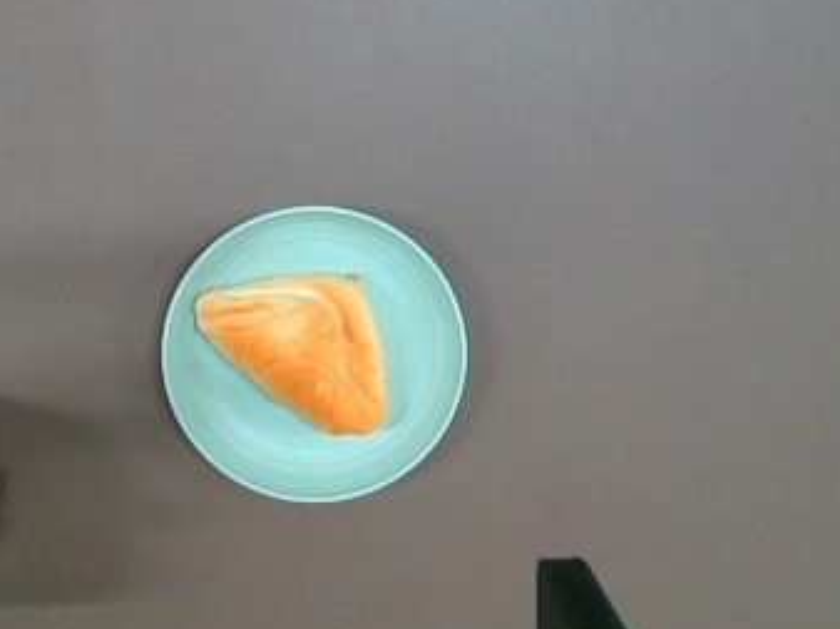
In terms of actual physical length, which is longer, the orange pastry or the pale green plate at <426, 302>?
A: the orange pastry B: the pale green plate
B
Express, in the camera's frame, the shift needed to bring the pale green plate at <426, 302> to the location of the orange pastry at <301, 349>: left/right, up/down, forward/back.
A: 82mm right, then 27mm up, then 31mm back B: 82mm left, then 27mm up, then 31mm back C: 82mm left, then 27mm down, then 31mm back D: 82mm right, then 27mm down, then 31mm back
C
